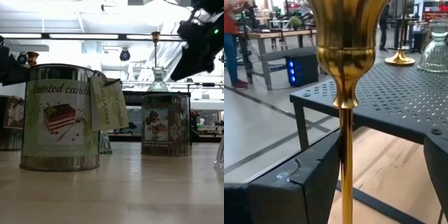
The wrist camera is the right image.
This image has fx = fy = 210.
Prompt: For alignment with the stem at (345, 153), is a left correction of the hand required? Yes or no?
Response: Yes.

